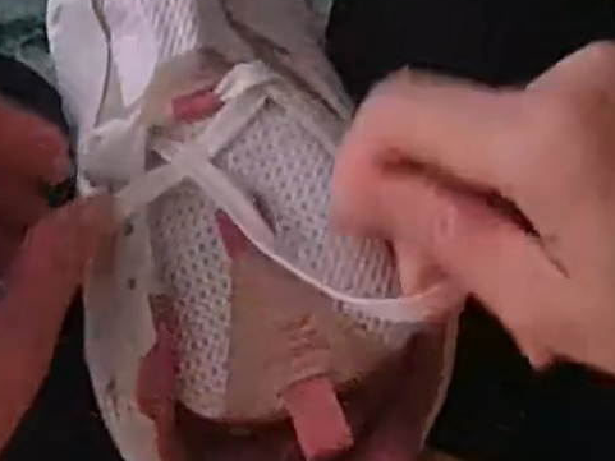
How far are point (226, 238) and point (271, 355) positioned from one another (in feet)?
0.129

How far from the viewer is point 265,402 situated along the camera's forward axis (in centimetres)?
29.7

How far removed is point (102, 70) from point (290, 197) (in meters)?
0.087

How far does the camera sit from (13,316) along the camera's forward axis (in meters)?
0.266

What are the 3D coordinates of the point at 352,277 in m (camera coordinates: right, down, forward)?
(0.013, 0.014, 0.303)

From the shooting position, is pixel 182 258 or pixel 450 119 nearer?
pixel 450 119

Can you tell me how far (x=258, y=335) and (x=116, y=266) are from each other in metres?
0.051

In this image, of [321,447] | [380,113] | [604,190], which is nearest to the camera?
[604,190]

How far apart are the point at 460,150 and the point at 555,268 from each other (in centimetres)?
3.6

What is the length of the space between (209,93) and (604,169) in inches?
5.52

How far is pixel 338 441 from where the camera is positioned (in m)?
0.296

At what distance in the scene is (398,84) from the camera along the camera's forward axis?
243 mm

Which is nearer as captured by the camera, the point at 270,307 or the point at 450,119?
the point at 450,119

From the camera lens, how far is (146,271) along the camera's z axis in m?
0.302

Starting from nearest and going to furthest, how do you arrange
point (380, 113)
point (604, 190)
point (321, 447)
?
1. point (604, 190)
2. point (380, 113)
3. point (321, 447)

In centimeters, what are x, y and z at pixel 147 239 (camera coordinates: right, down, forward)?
(-5.0, 0.3, 30.4)

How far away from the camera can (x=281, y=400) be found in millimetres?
297

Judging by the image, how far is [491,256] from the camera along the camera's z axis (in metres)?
0.248

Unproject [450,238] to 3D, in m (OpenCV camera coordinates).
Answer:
(0.036, 0.002, 0.251)

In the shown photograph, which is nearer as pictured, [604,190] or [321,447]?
[604,190]

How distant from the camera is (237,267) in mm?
305

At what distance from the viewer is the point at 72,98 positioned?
0.354 metres

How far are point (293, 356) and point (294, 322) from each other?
10 mm
